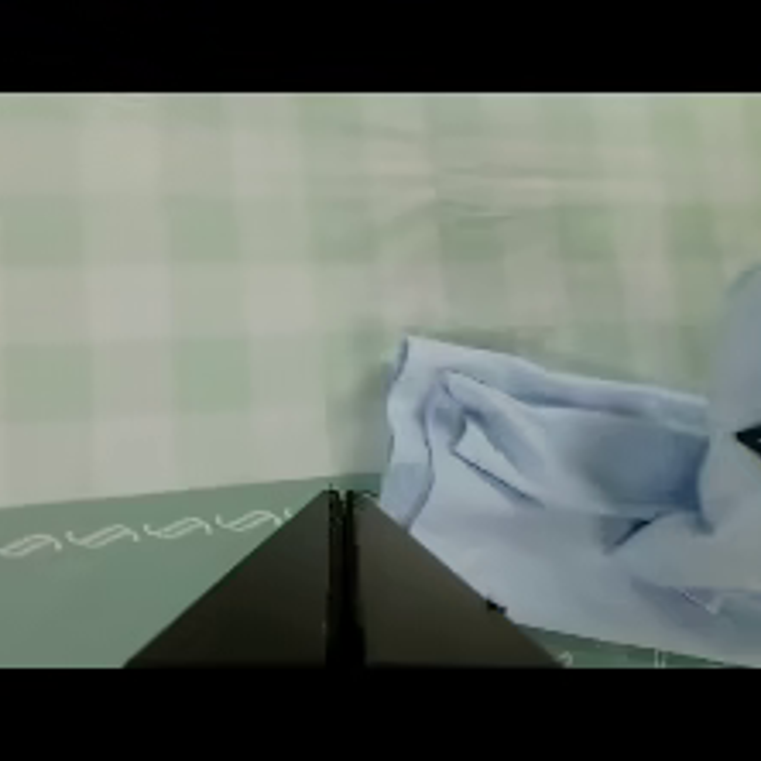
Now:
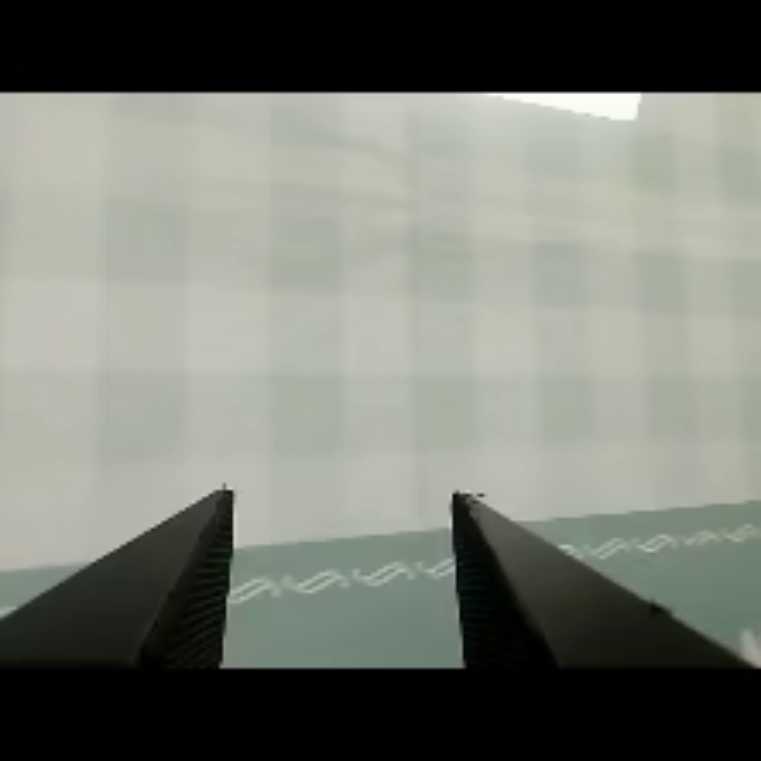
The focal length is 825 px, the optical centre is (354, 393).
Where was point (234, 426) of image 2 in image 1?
[281, 389]
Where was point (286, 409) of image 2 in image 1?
[325, 372]
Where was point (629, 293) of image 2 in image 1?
[645, 246]
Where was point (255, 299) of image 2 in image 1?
[293, 277]
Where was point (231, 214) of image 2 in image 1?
[268, 203]
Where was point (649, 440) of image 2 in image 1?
[670, 383]
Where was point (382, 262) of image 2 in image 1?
[406, 235]
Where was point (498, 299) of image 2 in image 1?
[517, 262]
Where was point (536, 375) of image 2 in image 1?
[556, 328]
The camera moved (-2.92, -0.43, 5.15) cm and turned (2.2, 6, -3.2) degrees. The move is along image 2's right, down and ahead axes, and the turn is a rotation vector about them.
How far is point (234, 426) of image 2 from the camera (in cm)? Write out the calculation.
In image 1: (281, 389)
Lens distortion: small
With the camera's turn undone = (281, 389) rotated by (-2.2, -6, 3.2) degrees = (192, 414)
Disparity in x = 192 - 234 = -42 px
Pixels from centre = 192 - 354 = -162 px
Depth = (focal length * move right - pixels from centre * move ahead) / disparity = (825 * (-2.92) - (-162) * 5.15) / (-42) = (-2409 - (-834.3)) / (-42) = -1574.7 / (-42) = 37.5 cm
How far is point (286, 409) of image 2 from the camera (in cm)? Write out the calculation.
In image 1: (325, 372)
Lens distortion: small
With the camera's turn undone = (325, 372) rotated by (-2.2, -6, 3.2) degrees = (238, 400)
Disparity in x = 238 - 286 = -48 px
Pixels from centre = 238 - 354 = -116 px
Depth = (focal length * move right - pixels from centre * move ahead) / disparity = (825 * (-2.92) - (-116) * 5.15) / (-48) = (-2409 - (-597.4)) / (-48) = -1811.6 / (-48) = 37.7 cm
